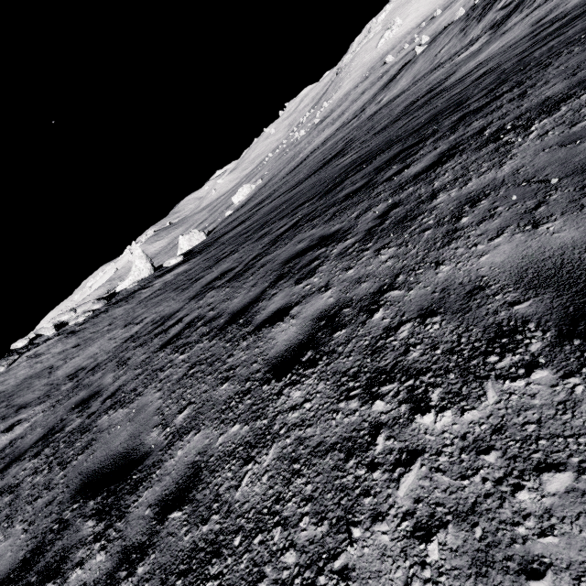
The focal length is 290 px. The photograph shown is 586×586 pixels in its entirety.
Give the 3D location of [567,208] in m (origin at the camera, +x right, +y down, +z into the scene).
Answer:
(1.95, -0.60, 2.09)

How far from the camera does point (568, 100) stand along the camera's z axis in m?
3.66

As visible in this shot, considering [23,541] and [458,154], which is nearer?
[23,541]

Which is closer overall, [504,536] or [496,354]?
[504,536]

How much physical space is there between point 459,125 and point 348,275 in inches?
194

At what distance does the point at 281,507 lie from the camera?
1.63 metres

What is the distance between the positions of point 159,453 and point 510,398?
2.93m

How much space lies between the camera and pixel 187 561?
5.66ft

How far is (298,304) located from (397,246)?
132 cm

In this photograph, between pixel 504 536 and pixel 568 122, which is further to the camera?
pixel 568 122

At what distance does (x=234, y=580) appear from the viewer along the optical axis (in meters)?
1.48

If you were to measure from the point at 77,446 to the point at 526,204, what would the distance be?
6.31 meters

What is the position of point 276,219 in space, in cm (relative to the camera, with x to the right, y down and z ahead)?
(-67, -290, 1152)

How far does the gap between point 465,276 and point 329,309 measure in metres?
1.27

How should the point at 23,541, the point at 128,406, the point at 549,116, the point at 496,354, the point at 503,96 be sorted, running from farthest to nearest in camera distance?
the point at 503,96, the point at 128,406, the point at 549,116, the point at 23,541, the point at 496,354

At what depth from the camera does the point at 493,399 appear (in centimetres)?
140

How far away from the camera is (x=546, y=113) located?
375 cm

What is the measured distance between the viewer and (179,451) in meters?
2.65

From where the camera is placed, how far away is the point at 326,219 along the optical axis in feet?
20.5

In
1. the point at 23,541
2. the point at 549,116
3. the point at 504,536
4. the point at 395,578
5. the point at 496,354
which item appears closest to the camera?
the point at 504,536

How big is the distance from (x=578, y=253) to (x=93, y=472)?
4909 mm

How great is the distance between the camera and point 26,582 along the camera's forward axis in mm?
2523

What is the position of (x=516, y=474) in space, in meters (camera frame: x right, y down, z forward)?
(0.87, 0.71, 1.14)
